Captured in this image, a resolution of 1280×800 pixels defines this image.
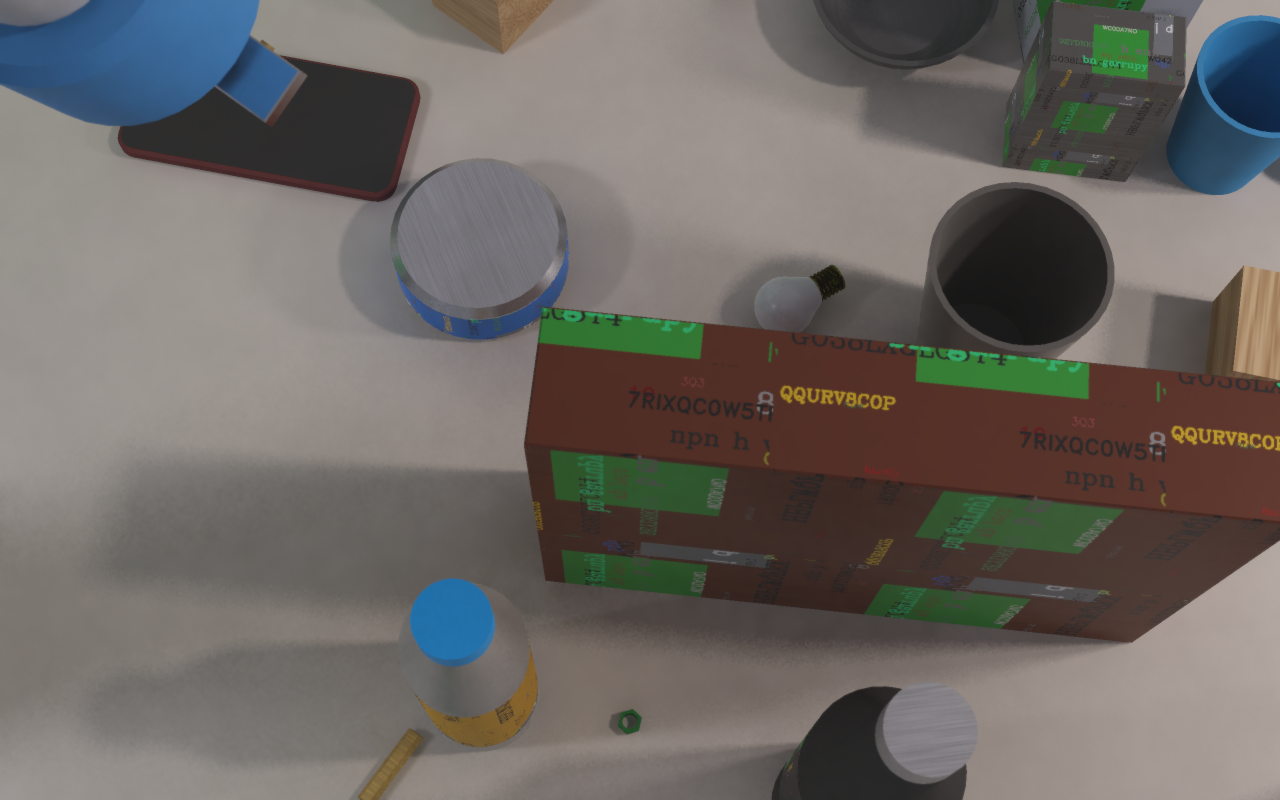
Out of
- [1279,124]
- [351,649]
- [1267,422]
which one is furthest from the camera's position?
[1279,124]

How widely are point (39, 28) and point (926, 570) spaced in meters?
0.418

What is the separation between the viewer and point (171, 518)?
2.584 feet

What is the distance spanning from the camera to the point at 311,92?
0.856 metres

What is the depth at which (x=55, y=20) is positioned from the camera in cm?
40.8

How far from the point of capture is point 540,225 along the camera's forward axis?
803 mm

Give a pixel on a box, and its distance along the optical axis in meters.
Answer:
(1094, 90), 0.777 meters

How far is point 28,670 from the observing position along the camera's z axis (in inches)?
30.03

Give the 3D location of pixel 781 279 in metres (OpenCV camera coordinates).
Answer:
(0.068, -0.058, 0.806)

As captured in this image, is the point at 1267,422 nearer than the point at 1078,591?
Yes

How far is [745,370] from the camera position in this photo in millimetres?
599

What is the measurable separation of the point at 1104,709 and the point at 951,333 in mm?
189

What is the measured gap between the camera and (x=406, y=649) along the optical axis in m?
0.644

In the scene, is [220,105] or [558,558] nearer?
[558,558]

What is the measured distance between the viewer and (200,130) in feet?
2.780

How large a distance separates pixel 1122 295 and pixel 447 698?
40.3cm

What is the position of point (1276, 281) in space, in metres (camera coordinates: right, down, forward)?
(0.299, -0.056, 0.789)

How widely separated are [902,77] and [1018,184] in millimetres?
159
